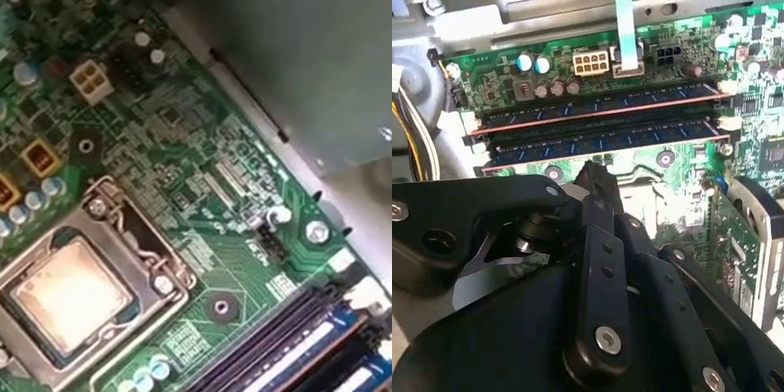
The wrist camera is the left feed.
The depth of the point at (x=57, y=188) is 0.210 metres.
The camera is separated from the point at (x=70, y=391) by 0.210 metres.
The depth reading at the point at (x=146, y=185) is 0.217 metres.
